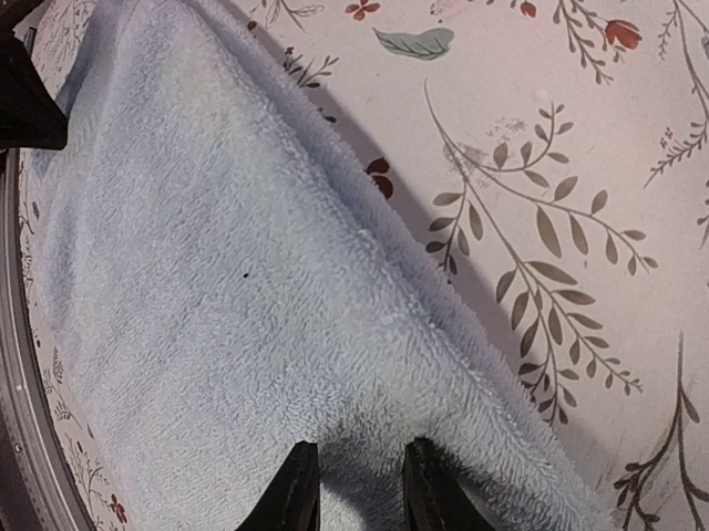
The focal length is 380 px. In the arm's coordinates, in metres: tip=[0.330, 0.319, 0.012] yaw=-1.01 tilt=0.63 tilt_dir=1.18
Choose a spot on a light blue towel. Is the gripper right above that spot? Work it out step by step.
Light blue towel: at (242, 304)
Where the gripper would land: (366, 450)
Offset right in the picture ≈ -0.044 m
Offset up in the picture ≈ 0.042 m
Picture right, in the arm's axes = (cos(yaw), sin(yaw)) = (cos(-1.01), sin(-1.01)) = (0.532, -0.847)
Picture up, in the arm's axes = (-sin(yaw), cos(yaw)) = (0.847, 0.532)
Move = offset right × picture right + offset up × picture up = -0.044 × (0.532, -0.847) + 0.042 × (0.847, 0.532) = (0.012, 0.060) m
Target = tip + move = (0.330, 0.319) + (0.012, 0.060) = (0.342, 0.379) m
Length of the move = √(0.012² + 0.060²) = 0.061 m
Lined up (within 0.02 m)? 0.061 ≥ 0.02, so no
